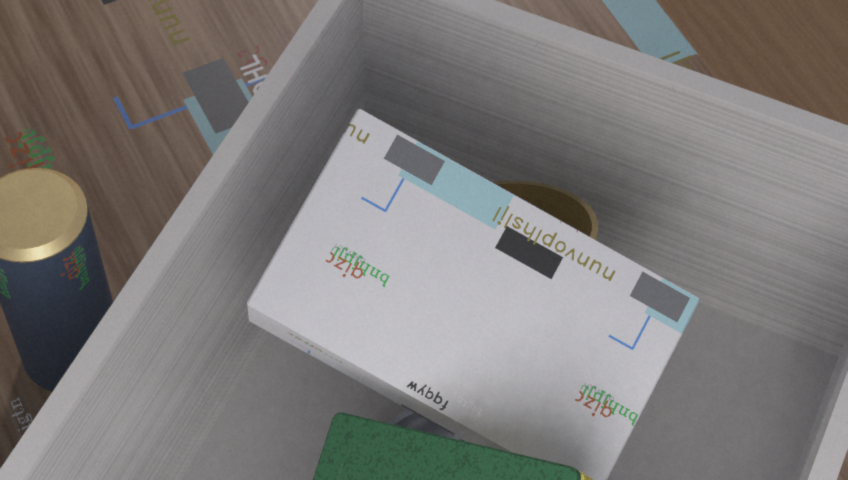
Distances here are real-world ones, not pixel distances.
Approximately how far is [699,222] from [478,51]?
14.4cm

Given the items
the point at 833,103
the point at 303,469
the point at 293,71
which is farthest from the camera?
the point at 833,103

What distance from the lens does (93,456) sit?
708 millimetres

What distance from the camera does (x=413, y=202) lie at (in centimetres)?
68.8

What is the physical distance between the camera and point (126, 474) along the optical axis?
0.754m

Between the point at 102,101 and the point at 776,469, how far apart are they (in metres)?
0.439

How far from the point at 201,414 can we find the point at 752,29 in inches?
55.08

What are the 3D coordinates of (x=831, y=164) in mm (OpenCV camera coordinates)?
(188, -35, 762)

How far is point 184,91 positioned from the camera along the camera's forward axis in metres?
0.976

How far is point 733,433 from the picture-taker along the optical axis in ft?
2.791

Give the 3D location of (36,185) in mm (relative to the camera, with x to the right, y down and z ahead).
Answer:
(-181, -25, 771)

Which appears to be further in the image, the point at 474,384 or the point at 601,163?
the point at 601,163

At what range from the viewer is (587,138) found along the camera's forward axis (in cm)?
82.6

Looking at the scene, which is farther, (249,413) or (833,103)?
(833,103)

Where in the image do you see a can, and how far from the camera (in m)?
(49, 271), 0.762 m

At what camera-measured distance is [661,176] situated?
82.4cm

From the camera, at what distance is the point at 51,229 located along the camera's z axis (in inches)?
29.80

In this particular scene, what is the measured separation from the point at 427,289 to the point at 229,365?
18.7cm
